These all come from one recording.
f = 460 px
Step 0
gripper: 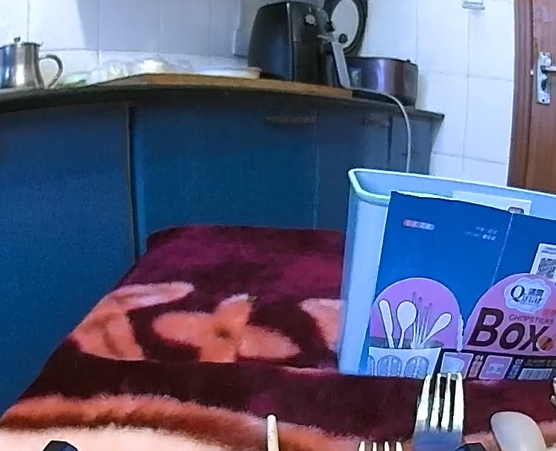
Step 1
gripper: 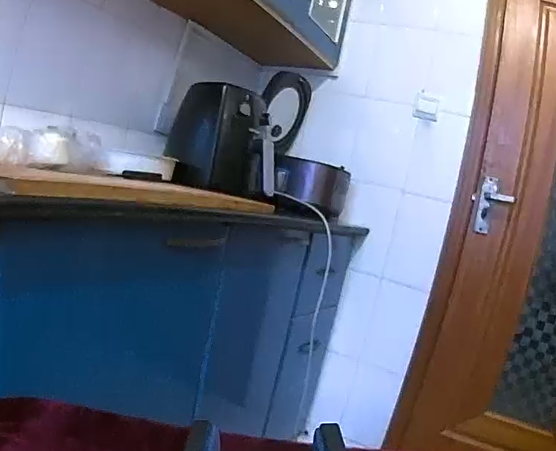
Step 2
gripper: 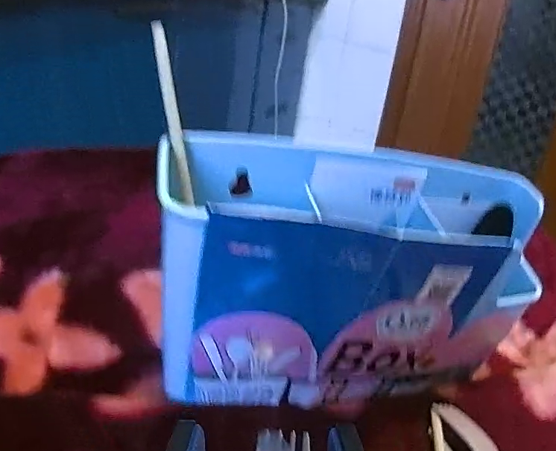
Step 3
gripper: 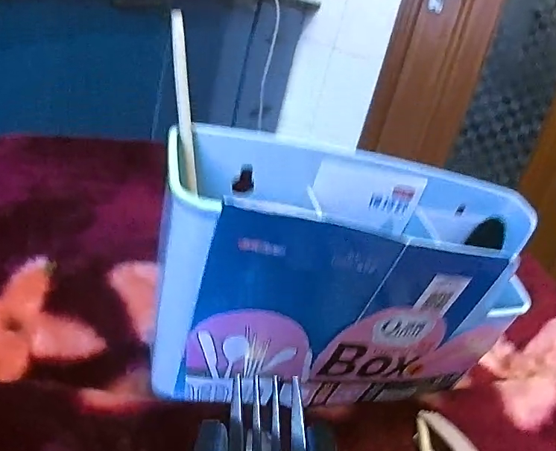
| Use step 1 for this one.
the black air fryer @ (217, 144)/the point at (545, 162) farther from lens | The point at (545, 162). |
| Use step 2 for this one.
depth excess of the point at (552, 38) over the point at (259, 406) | 957 millimeters. |
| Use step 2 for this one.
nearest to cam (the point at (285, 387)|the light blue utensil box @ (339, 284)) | The light blue utensil box @ (339, 284). |
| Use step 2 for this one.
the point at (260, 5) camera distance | 1080 millimeters. |
